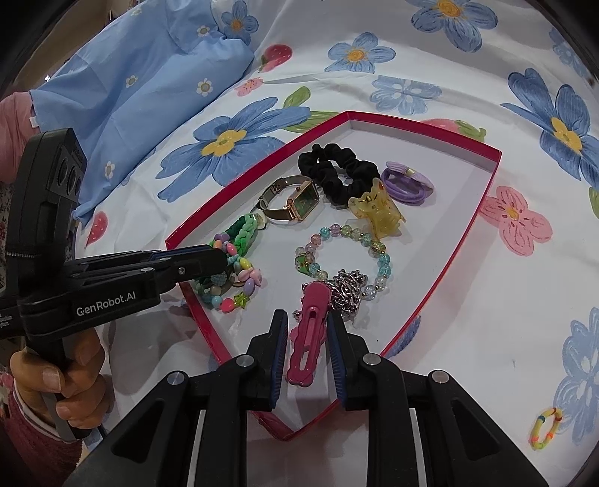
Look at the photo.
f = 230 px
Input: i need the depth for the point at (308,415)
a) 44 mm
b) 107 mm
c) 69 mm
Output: b
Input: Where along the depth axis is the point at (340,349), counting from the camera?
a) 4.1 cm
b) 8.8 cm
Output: b
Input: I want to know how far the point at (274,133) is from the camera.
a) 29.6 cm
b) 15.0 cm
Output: a
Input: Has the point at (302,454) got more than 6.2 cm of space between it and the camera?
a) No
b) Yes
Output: b
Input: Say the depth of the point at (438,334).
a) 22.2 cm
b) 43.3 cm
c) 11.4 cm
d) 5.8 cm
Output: c
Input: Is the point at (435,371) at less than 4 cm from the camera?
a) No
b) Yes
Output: a
